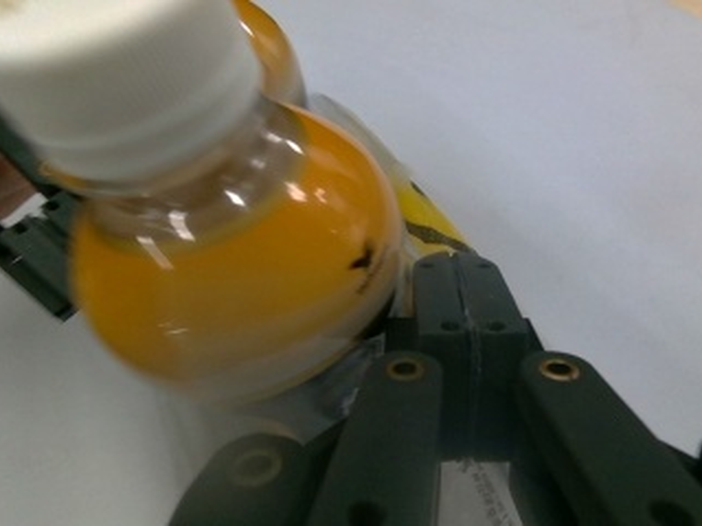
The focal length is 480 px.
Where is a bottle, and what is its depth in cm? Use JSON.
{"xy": [238, 235], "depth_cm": 7.0}
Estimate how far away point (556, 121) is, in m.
0.28
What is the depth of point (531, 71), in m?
0.30
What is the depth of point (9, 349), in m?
0.23
